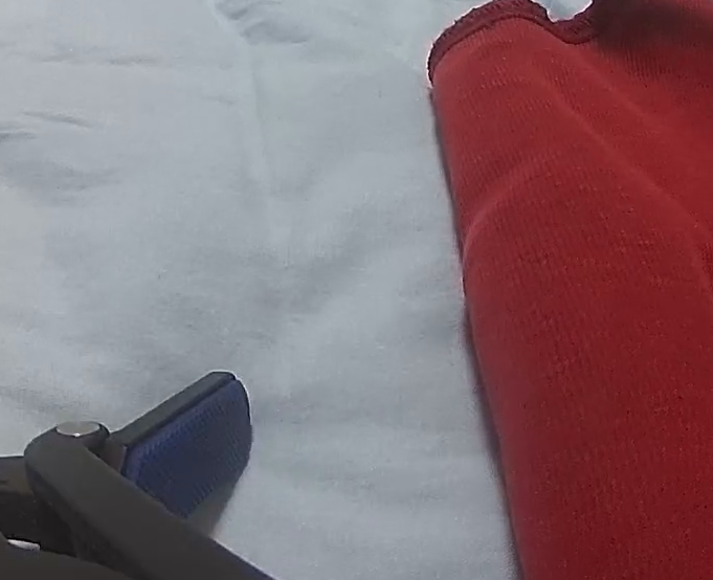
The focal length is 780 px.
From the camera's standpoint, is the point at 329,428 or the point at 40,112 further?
the point at 40,112

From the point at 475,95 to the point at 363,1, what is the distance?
12.0cm

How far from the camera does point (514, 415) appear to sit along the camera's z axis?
138 millimetres

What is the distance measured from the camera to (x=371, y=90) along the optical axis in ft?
0.807

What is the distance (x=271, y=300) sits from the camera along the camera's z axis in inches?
6.89

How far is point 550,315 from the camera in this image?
0.459 feet

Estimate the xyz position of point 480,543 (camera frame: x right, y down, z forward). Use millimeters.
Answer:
(20, 45, 133)

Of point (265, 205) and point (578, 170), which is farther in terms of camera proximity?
point (265, 205)

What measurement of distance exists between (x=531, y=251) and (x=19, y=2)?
9.05 inches

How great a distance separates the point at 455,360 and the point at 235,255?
5.7 centimetres

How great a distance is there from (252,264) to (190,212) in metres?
0.024

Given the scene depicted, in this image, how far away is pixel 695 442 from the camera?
0.119 metres

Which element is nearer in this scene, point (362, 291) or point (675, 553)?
point (675, 553)

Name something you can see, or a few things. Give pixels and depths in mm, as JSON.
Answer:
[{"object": "bed", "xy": [73, 64], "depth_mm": 240}]

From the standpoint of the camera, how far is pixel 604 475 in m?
0.119

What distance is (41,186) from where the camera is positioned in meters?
0.193

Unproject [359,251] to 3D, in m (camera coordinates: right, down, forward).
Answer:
(0.001, -0.009, 0.191)

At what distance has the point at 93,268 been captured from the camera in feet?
0.573
